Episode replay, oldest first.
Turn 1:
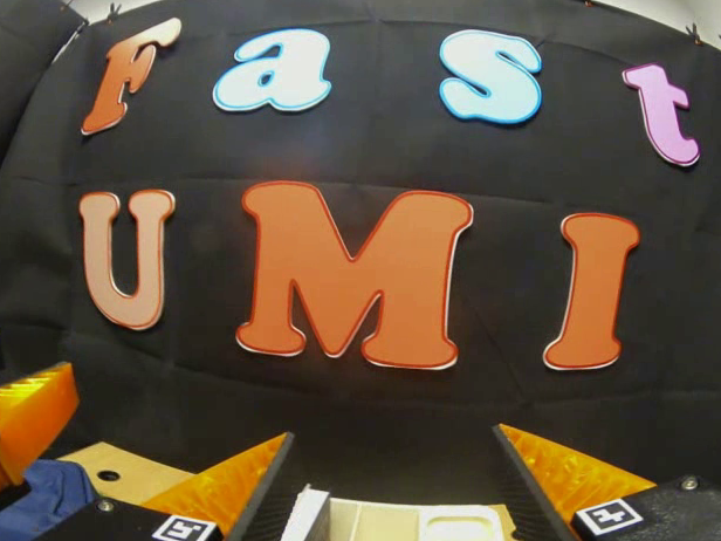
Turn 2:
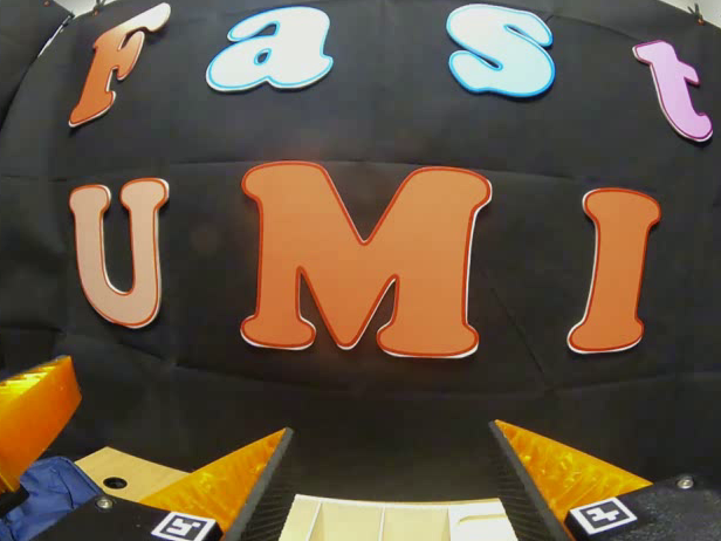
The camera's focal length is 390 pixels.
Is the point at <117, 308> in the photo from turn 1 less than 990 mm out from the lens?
Yes.
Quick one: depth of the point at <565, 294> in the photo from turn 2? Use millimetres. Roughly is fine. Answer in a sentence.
That's 485 mm.
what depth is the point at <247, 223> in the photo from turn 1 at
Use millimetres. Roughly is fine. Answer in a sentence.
The point at <247, 223> in the photo from turn 1 sits about 575 mm away.
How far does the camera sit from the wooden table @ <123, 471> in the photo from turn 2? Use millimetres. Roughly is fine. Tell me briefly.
Roughly 589 mm from the viewpoint.
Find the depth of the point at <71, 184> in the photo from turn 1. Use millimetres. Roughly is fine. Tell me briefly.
Looks like 630 mm.
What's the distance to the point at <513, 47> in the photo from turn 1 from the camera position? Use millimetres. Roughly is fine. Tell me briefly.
507 mm, roughly.
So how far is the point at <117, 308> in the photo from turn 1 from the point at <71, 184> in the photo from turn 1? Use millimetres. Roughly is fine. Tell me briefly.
Around 340 mm.
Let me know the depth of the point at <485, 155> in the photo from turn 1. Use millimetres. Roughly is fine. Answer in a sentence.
Its depth is about 517 mm.
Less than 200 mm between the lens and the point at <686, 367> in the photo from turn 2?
No.
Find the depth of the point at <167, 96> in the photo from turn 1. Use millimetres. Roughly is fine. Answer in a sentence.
It's roughly 591 mm from the lens.
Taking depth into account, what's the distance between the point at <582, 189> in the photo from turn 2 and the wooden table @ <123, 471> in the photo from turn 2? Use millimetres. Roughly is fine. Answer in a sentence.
It comes to 1070 mm.
